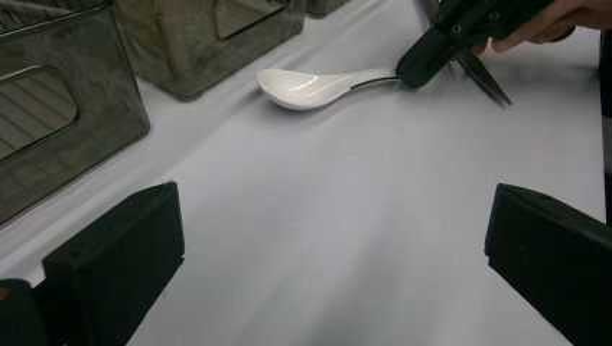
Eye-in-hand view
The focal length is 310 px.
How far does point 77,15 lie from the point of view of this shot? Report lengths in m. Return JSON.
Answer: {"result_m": 0.131}
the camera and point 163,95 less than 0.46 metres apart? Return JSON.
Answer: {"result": true}
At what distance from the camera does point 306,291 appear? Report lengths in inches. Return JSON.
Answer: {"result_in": 5.6}
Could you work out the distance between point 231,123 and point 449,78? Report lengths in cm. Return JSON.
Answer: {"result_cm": 19.1}
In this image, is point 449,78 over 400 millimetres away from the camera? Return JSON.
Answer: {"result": false}
